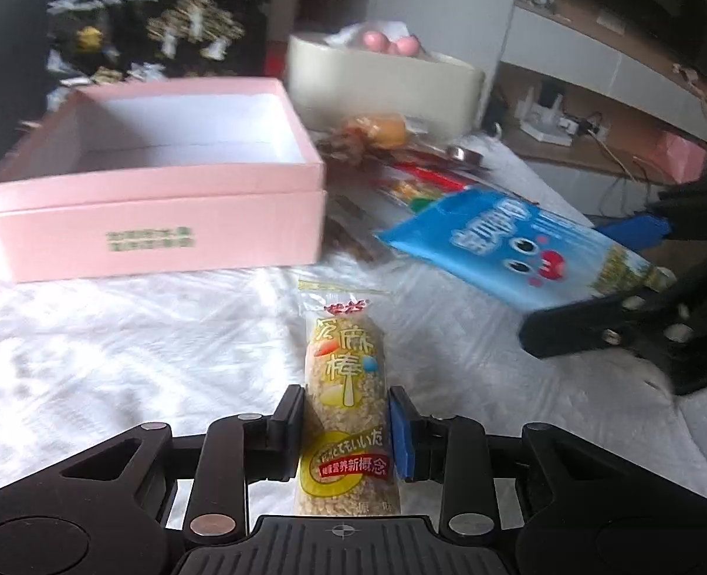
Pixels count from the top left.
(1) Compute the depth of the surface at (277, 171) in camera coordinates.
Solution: 22.5 cm.
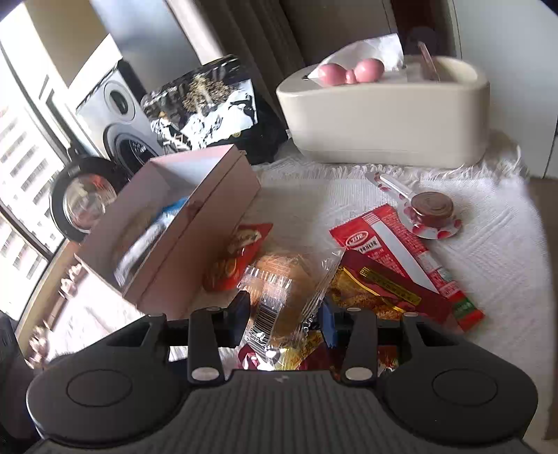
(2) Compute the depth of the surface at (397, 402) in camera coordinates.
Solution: 4.5 cm.
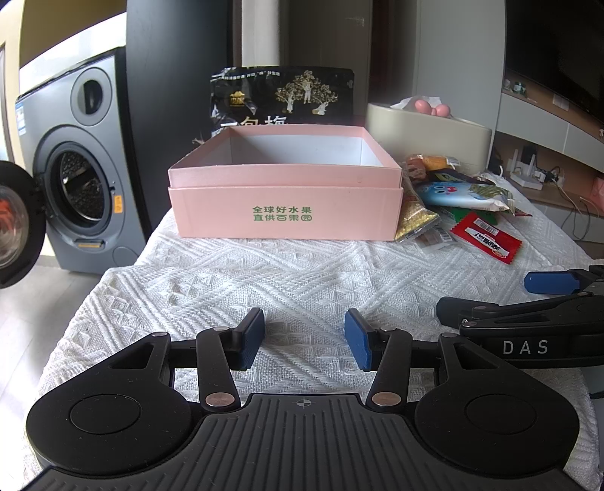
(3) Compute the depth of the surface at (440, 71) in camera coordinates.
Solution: 89.3 cm.
